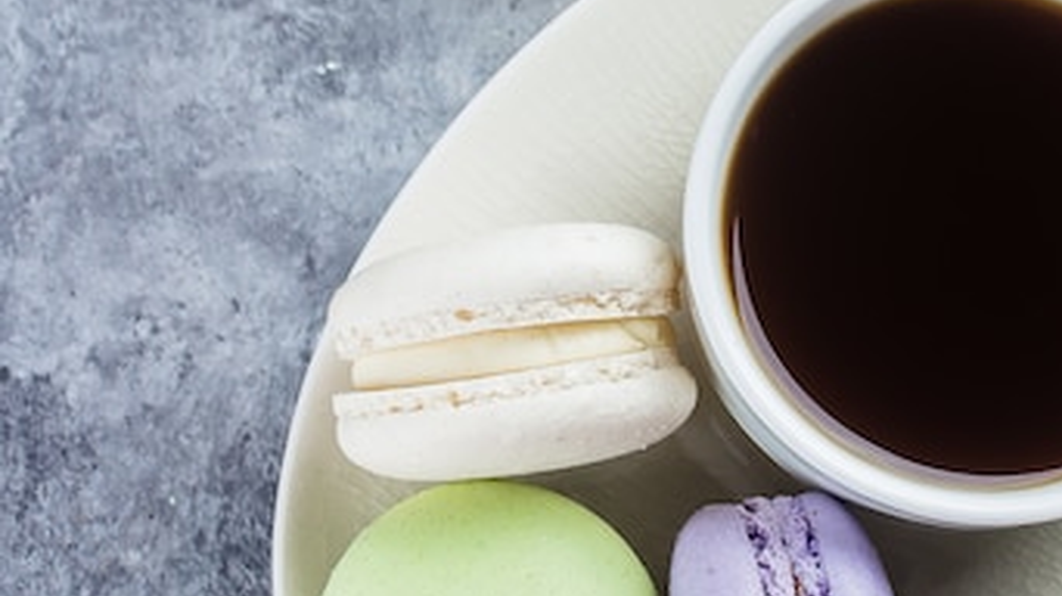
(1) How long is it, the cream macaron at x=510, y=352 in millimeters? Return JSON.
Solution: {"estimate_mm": 42}
